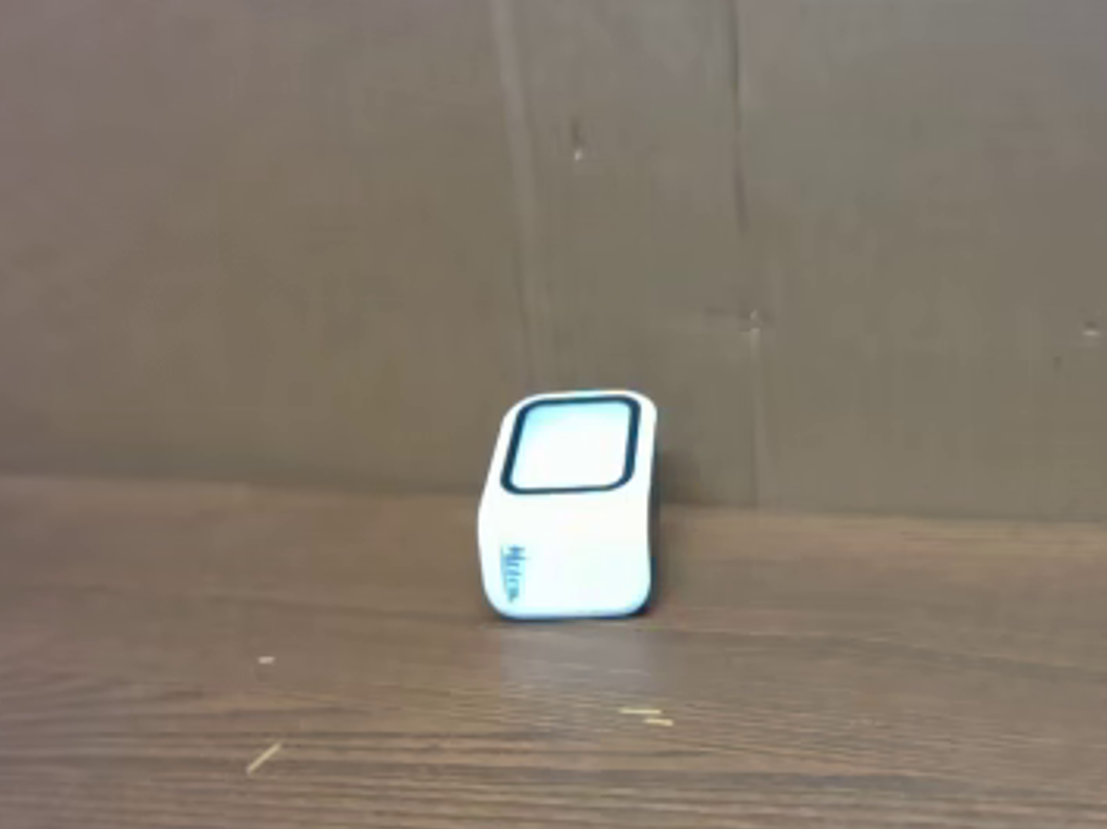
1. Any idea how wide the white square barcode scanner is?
about 88 millimeters
